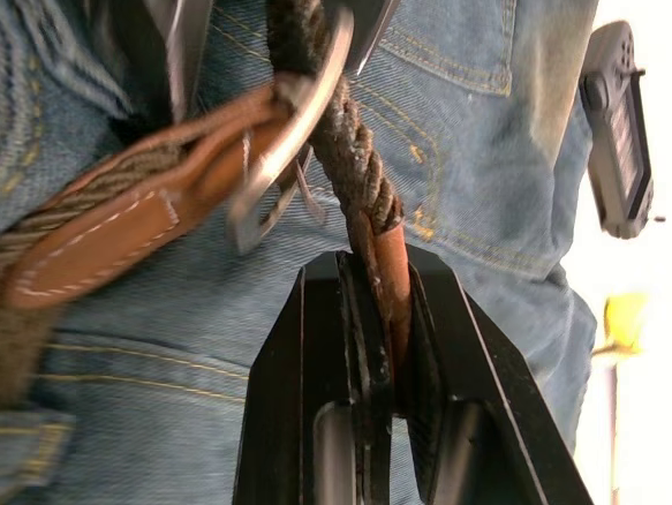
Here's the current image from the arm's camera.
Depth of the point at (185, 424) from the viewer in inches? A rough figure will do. 5
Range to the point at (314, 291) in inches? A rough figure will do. 3
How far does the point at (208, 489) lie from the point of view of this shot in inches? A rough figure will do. 5
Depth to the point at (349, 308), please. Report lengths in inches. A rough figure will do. 3
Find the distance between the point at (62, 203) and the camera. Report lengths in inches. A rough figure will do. 3
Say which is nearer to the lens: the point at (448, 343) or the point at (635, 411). point at (448, 343)
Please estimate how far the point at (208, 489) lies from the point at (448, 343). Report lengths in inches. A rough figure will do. 3
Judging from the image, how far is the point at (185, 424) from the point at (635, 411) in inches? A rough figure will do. 16
